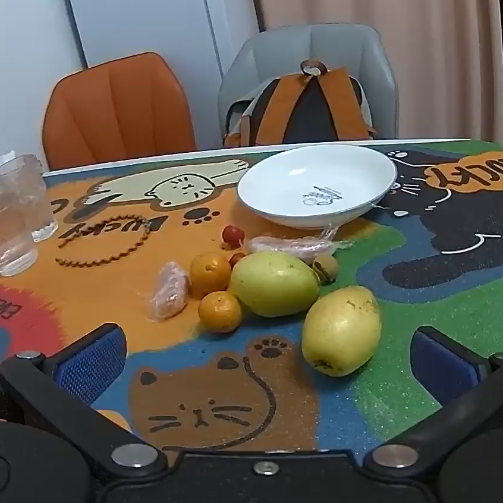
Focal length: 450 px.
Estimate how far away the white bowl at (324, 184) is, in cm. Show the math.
Actual size: about 19.8 cm
Opposite edges: (237, 186), (389, 186)
Size in pixels = 389 - 237 = 152 px
Depth = focal length * actual size / size in pixels = 450 * 19.8 / 152 = 58.6 cm
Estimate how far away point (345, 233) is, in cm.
52.1
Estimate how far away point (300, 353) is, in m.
0.373
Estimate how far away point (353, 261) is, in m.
0.469
